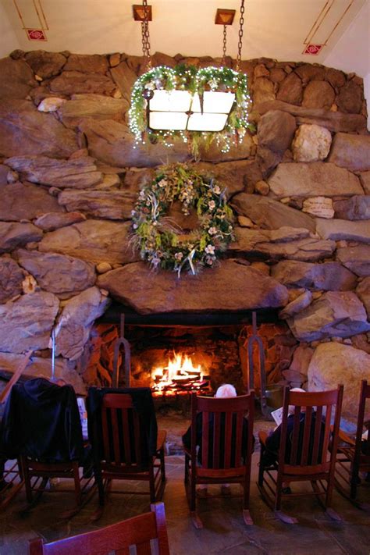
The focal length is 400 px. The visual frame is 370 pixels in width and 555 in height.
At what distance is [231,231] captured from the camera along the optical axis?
13.4 ft

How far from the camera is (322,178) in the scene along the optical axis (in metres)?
4.43

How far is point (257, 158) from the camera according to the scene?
4.39m

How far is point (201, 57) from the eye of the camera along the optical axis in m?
4.51

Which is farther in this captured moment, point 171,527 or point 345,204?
point 345,204

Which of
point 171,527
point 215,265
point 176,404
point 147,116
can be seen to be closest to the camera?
point 171,527

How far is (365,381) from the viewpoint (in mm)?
2500

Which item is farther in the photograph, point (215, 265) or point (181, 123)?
point (215, 265)

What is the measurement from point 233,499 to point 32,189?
11.1 ft

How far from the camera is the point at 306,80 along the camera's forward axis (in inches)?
182

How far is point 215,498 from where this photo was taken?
2.71 metres

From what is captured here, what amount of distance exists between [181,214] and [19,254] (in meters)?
1.66

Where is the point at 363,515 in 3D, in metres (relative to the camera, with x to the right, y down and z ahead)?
(1.10, 1.47, 2.47)

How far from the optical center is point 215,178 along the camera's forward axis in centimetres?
425

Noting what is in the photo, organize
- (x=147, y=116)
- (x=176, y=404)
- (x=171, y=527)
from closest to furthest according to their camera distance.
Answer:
(x=171, y=527) < (x=147, y=116) < (x=176, y=404)

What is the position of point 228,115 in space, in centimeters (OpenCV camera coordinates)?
(37, -139, 345)

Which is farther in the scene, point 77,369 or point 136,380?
point 136,380

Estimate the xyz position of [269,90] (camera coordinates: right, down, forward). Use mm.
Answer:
(963, -2120, 4559)

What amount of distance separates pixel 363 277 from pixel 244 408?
2575mm

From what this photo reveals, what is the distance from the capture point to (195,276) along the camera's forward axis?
160 inches

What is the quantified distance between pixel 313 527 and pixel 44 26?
4.77 m

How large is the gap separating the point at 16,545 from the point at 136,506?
0.74 m

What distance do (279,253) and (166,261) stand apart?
1.21 m
